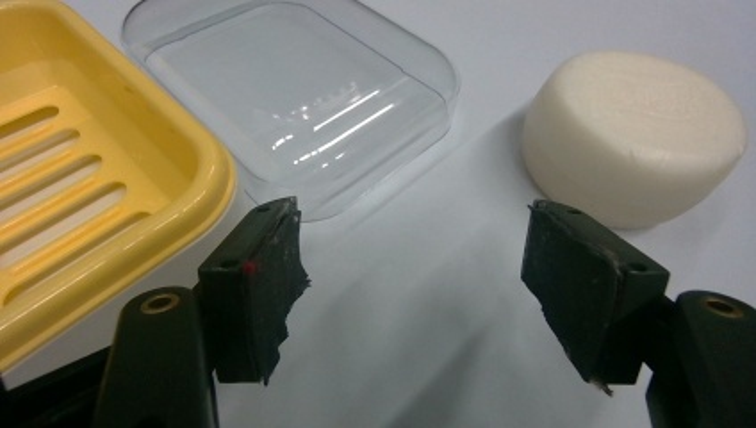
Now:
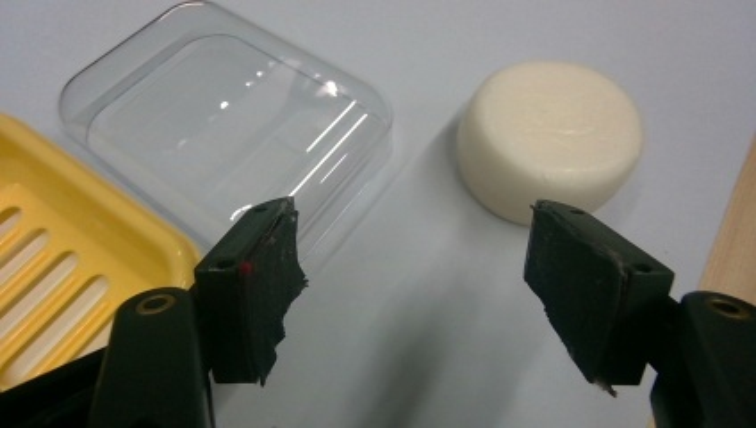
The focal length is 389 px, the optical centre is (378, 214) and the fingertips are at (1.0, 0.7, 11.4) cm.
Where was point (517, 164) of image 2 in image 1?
[601, 137]
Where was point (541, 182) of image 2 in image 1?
[627, 158]
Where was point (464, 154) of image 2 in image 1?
[533, 131]
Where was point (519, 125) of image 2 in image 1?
[605, 101]
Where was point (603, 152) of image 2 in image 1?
[702, 139]
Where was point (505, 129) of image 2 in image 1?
[588, 101]
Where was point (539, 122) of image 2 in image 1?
[627, 101]
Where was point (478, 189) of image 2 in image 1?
[544, 170]
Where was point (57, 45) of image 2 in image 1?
out of view
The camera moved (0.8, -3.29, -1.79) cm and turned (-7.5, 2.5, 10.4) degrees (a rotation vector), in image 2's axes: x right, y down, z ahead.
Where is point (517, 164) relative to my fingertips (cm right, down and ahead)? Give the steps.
Match in image 1: (601, 137)
Lens distortion: small
Corrected for the turn = (601, 137) rotated by (7.5, -2.5, -10.4) degrees = (565, 46)
Disparity in y = 46 - 164 = -118 px
Pixels from centre = 46 - 214 = -168 px
Depth = (focal length * move down - pixels from centre * move ahead) / disparity = (389 * (-3.29) - (-168) * (-1.79)) / (-118) = (-1279.81 - 300.72) / (-118) = -1580.53 / (-118) = 13.4 cm
Right of the camera = (x - centre x) * depth / focal length = (517 - 378) * 13.4 / 389 = 4.8 cm
Down from the camera = (y - centre y) * depth / focal length = (164 - 214) * 13.4 / 389 = -1.7 cm
Offset = (right, down, depth) - fingertips = (4.8, -1.7, 13.4) - (1.0, 0.7, 11.4) = (3.8, -2.4, 2.0) cm
Is that point where the fingertips would close? no
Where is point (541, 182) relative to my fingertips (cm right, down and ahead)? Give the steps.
Match in image 1: (627, 158)
Lens distortion: small
Corrected for the turn = (627, 158) rotated by (7.5, -2.5, -10.4) degrees = (593, 64)
Disparity in y = 64 - 182 = -118 px
Pixels from centre = 64 - 214 = -150 px
Depth = (focal length * move down - pixels from centre * move ahead) / disparity = (389 * (-3.29) - (-150) * (-1.79)) / (-118) = (-1279.81 - 268.5) / (-118) = -1548.31 / (-118) = 13.1 cm
Right of the camera = (x - centre x) * depth / focal length = (541 - 378) * 13.1 / 389 = 5.5 cm
Down from the camera = (y - centre y) * depth / focal length = (182 - 214) * 13.1 / 389 = -1.1 cm
Offset = (right, down, depth) - fingertips = (5.5, -1.1, 13.1) - (1.0, 0.7, 11.4) = (4.5, -1.8, 1.7) cm
Is that point where the fingertips would close? no
